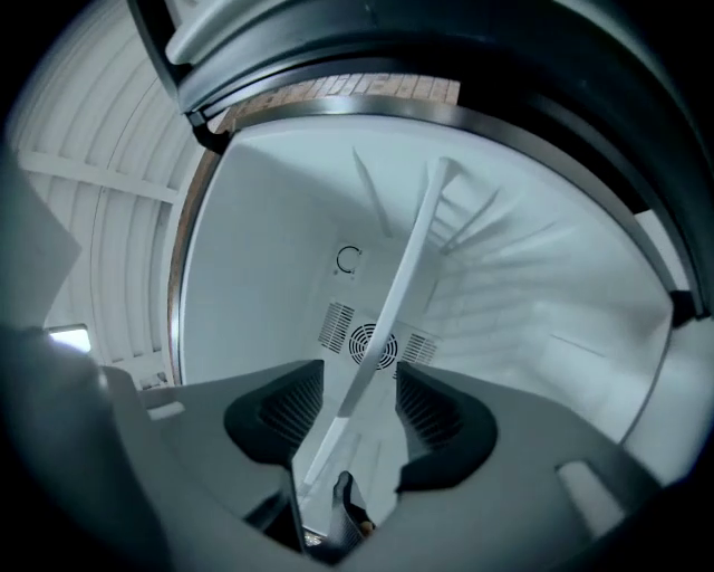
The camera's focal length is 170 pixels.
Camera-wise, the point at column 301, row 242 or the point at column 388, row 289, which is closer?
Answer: the point at column 301, row 242
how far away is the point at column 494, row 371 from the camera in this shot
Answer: 20.9 centimeters
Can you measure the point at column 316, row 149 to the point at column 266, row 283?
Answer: 14.3 centimeters
